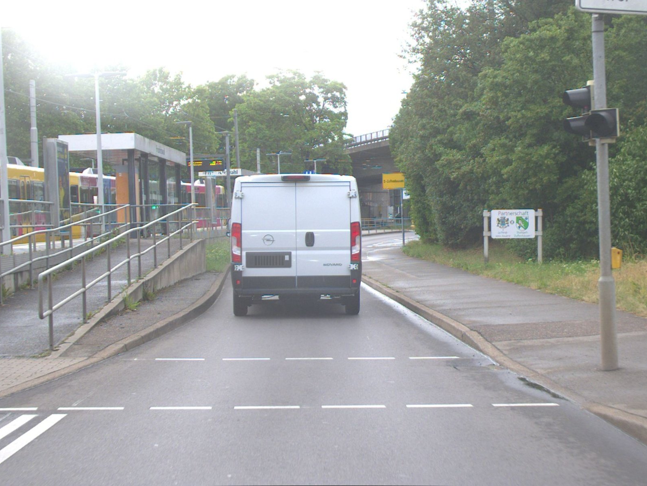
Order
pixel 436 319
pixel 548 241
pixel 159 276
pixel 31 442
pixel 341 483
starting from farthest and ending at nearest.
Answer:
pixel 548 241 > pixel 159 276 > pixel 436 319 > pixel 31 442 > pixel 341 483

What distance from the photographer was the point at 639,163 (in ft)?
95.2

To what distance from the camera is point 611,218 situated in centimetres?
3077

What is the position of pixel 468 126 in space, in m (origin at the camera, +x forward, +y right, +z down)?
(38.54, 4.05, -3.23)

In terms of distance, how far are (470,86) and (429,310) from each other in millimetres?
20904

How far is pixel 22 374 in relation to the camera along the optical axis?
13.1 m

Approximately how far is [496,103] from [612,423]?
2675 centimetres

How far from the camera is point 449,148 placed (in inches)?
1482

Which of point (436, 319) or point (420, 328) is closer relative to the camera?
point (420, 328)

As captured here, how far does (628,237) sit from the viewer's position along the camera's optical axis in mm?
30743

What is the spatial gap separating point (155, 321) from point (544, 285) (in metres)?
8.70

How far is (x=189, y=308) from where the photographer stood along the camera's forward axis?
67.8 feet

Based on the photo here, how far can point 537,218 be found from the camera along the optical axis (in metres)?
31.8

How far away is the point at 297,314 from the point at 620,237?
12.6 meters

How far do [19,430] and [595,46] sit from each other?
2617 centimetres

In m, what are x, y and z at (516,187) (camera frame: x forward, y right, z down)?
(33.34, 4.65, -1.32)

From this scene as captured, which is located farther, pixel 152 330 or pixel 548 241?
pixel 548 241

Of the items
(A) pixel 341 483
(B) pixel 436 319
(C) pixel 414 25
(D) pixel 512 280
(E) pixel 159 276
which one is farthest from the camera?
(C) pixel 414 25

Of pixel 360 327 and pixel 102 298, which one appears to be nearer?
pixel 360 327

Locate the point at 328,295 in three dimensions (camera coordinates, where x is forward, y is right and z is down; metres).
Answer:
(20.89, 0.07, 0.79)

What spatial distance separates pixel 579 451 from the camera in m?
8.83

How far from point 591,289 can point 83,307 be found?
27.1ft

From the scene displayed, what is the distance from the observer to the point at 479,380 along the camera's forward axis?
12930mm
